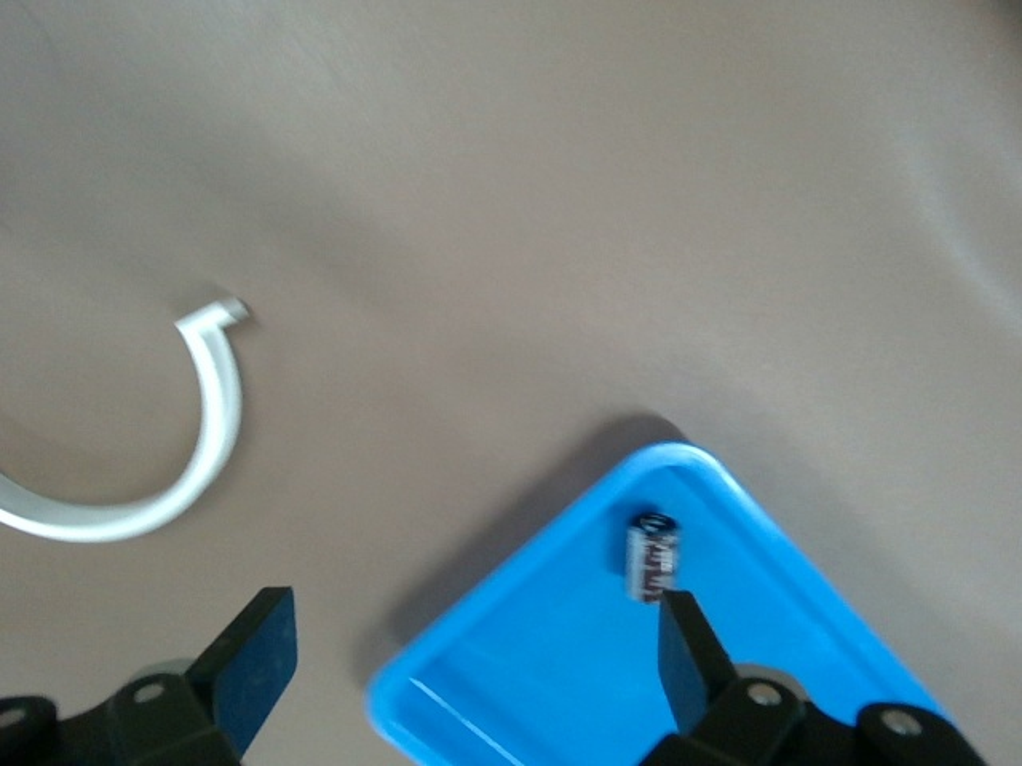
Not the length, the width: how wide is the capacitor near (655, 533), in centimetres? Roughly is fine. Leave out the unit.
3
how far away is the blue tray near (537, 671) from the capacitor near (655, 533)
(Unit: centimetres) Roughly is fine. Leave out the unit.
13
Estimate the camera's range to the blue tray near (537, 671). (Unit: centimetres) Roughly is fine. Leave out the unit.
40
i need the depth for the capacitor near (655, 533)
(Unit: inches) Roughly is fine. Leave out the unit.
14
